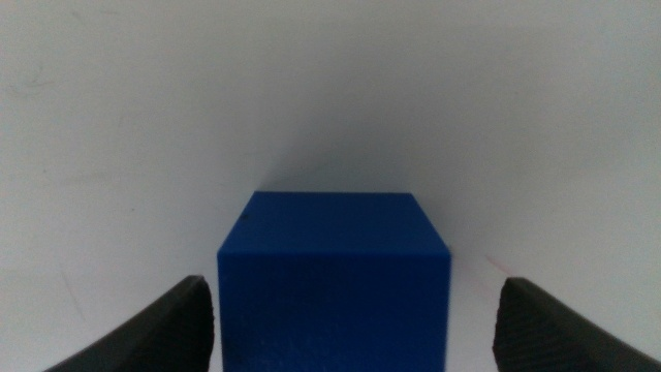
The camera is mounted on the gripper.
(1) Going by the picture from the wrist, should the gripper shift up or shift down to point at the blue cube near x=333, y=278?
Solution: up
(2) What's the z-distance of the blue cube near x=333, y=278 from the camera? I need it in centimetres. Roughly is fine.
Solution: 11
